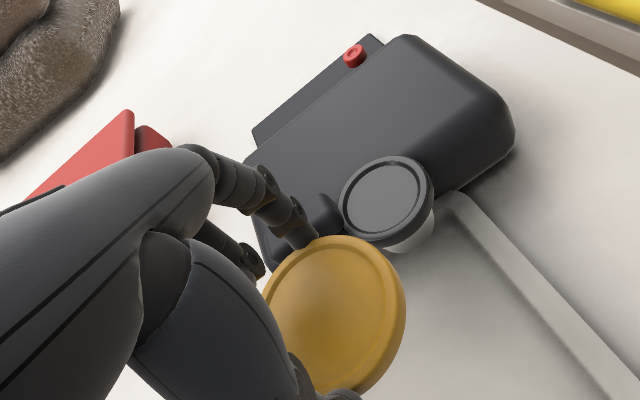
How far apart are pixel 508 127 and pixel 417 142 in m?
0.059

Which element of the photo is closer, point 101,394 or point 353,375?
point 101,394

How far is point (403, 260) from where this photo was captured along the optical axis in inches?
11.17

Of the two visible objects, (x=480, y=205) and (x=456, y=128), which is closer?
(x=456, y=128)

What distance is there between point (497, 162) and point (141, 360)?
27.0 centimetres

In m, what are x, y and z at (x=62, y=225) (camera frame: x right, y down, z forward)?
(-0.045, 0.004, 0.069)

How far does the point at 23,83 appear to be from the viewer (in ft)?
3.084

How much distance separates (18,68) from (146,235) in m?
1.114

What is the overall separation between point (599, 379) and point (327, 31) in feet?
1.532

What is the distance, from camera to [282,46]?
1.859 ft

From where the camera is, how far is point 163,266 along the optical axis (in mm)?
80

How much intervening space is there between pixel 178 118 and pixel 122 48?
2.014ft

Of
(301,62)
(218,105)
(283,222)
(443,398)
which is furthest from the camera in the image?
(218,105)

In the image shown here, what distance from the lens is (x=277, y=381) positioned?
9.4cm

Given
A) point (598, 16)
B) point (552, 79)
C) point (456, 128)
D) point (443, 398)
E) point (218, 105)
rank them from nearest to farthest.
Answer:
point (443, 398) → point (456, 128) → point (552, 79) → point (598, 16) → point (218, 105)

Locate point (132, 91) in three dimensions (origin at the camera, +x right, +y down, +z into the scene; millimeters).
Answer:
(-395, -229, 839)

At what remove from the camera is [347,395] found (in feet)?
0.467

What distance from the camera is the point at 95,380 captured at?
0.203 ft

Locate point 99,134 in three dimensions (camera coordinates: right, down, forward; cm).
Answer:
(-29.4, -8.7, 53.0)

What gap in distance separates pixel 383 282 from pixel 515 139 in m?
0.186

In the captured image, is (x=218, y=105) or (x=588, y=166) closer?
(x=588, y=166)

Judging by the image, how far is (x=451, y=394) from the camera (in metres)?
0.224

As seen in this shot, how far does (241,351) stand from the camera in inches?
3.40
